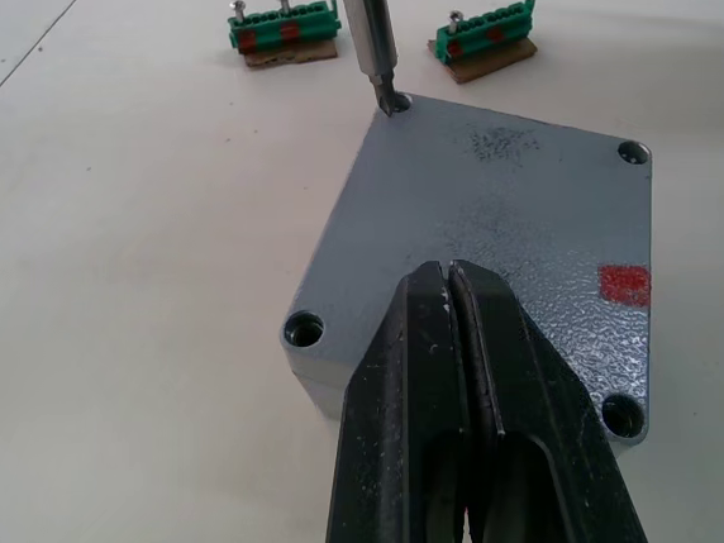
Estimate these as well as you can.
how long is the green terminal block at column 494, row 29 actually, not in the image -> Around 4.5 cm
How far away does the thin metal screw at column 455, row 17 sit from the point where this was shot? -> Around 20.1 cm
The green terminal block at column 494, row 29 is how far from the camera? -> Around 21.0 cm
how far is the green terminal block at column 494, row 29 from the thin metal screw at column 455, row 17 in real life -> Around 2.0 cm
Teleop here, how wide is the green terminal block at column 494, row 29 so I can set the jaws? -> Around 1.4 cm
